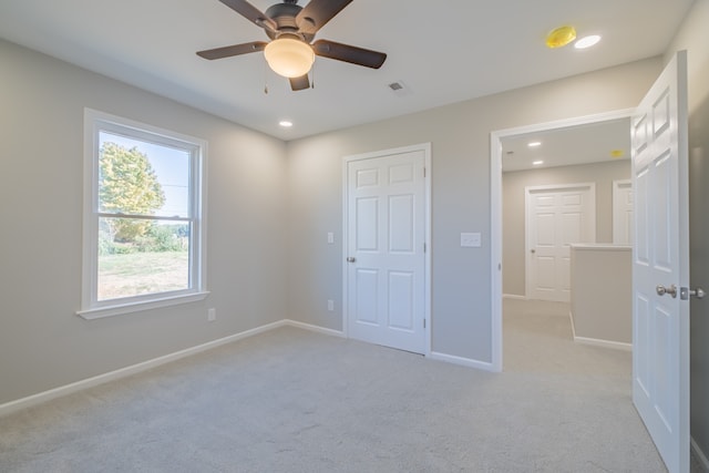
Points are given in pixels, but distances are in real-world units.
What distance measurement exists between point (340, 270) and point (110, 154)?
8.23 ft

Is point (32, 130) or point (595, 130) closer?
point (32, 130)

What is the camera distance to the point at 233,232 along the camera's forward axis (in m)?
3.68

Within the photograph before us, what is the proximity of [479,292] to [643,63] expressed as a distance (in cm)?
212

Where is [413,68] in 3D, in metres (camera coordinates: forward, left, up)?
(2.49, -0.46, 1.31)

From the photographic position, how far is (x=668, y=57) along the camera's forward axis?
2178mm

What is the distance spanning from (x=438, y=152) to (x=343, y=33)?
60.6 inches

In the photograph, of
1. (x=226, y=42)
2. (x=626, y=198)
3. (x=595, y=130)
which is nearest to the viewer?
(x=226, y=42)

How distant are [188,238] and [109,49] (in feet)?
5.65

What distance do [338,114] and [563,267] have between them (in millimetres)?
4982

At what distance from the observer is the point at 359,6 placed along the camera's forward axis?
1825 millimetres

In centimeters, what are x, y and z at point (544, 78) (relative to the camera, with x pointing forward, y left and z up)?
(262, -155, 129)

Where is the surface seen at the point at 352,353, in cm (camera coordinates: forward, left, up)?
(330, 2, -121)

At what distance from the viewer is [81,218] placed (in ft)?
8.25

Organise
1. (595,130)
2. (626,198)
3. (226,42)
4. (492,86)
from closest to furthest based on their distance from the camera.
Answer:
(226,42), (492,86), (595,130), (626,198)

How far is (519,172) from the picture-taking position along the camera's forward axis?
6.21 metres

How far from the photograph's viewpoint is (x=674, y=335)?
1562 millimetres

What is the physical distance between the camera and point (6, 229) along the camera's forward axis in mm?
2172

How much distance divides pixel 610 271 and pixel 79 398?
16.5 feet

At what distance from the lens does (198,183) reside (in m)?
3.35

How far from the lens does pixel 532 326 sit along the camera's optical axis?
168 inches

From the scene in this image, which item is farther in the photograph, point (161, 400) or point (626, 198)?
point (626, 198)
